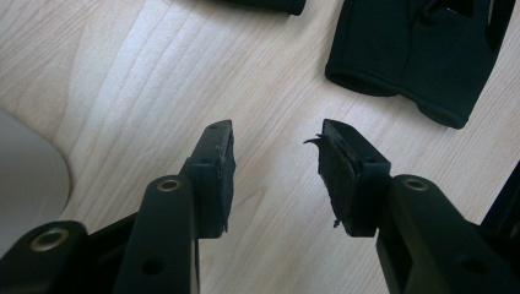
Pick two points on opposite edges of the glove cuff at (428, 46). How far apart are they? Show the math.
Real span ≈ 9.4 cm
Edges: (340, 18), (492, 67)
Span in the image = √((492 − 340)² + (67 − 18)²) = 160 px
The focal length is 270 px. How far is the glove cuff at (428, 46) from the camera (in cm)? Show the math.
Depth = focal length × real span ÷ span in the image = 270 × 9.4 ÷ 160 = 15.9 cm
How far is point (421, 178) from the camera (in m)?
0.08
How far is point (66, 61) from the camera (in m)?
0.14
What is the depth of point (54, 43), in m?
0.14
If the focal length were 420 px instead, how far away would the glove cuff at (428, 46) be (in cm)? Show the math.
Depth = focal length × real span ÷ span in the image = 420 × 9.4 ÷ 160 = 24.7 cm
